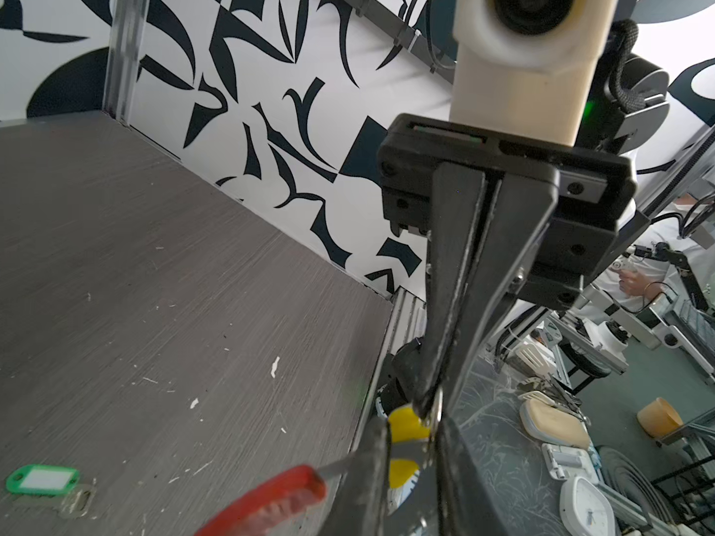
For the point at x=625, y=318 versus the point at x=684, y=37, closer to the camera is the point at x=684, y=37.
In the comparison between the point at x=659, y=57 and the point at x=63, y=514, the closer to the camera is the point at x=63, y=514.
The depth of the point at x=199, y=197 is 71.7 centimetres.
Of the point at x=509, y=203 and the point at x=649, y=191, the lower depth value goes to the point at x=509, y=203.
